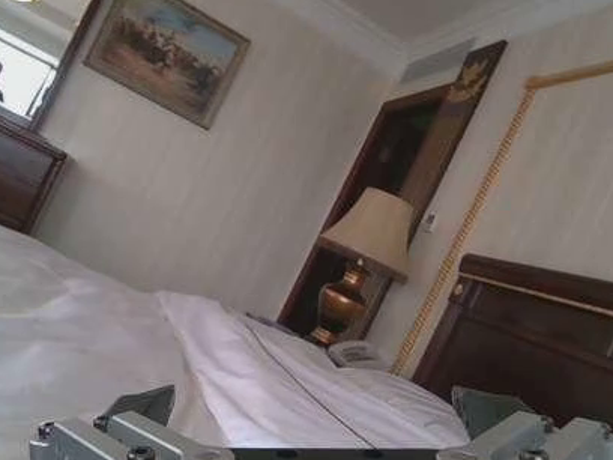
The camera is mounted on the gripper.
Of the point at (123, 175) and the point at (238, 405), the more remote from the camera is the point at (123, 175).
Of the point at (501, 5) and the point at (179, 57), the more remote from the camera is the point at (179, 57).
Of the point at (439, 218) and the point at (244, 160), the more remote from the camera is the point at (244, 160).
The scene depth at the point at (553, 292) is 1.77 m.
The Euclidean distance from the point at (439, 218) to the point at (501, 5) measures 1.20 m.
